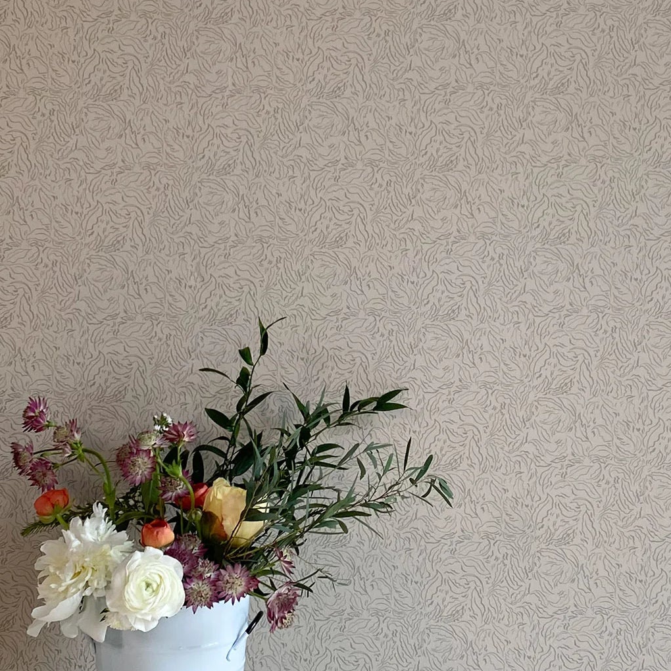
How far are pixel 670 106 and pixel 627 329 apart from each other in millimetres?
300

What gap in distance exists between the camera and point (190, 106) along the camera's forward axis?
1166 mm

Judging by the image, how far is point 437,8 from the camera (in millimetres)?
1145

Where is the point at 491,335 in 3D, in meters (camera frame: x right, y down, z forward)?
(0.21, 0.00, 1.16)

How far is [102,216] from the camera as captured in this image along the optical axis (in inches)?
46.3

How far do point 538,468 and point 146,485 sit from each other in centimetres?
51

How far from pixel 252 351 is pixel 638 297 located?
20.4 inches

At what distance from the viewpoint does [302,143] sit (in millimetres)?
1160

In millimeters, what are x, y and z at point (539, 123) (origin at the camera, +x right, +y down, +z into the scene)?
(270, -282, 1148)

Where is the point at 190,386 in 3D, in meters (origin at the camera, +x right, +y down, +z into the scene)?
(-0.19, 0.07, 1.17)

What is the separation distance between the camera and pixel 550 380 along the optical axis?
3.80 feet

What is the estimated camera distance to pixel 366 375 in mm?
1165

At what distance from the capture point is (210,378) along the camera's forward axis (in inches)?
46.2

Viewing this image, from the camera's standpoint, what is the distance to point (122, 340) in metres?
1.18

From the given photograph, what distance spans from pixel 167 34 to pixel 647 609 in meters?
1.00

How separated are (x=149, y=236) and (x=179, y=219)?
47 millimetres

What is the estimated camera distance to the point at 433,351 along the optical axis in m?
1.16

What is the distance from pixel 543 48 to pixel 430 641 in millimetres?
804
